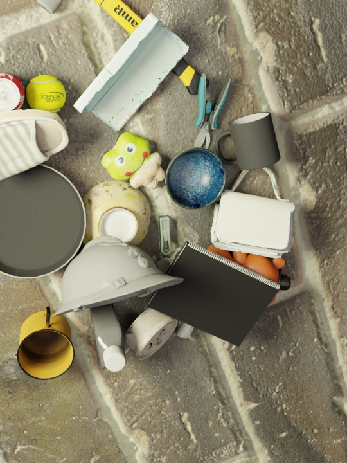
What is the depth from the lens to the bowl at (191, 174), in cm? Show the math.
Edge pixels: (195, 147), (195, 209)
Real size parallel to the image plane ≈ 11.4 cm
Apparent size = 209 - 147 = 62 px
Focal length ≈ 590 px
Depth = focal length · real size / apparent size = 590 · 11.4 / 62 = 108.5 cm
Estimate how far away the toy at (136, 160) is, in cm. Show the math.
Edge pixels: (116, 141), (164, 179)
Real size parallel to the image plane ≈ 11.1 cm
Apparent size = √((164 - 116)² + (179 - 141)²) = 61 px
Depth = focal length · real size / apparent size = 590 · 11.1 / 61 = 107.4 cm
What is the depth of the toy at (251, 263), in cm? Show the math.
Edge pixels: (210, 244), (279, 278)
Real size parallel to the image plane ≈ 15.0 cm
Apparent size = √((279 - 210)² + (278 - 244)²) = 77 px
Depth = focal length · real size / apparent size = 590 · 15.0 / 77 = 114.9 cm
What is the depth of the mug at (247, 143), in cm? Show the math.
Edge pixels: (216, 143), (277, 143)
Real size parallel to the image plane ≈ 11.4 cm
Apparent size = 277 - 216 = 61 px
Depth = focal length · real size / apparent size = 590 · 11.4 / 61 = 110.3 cm
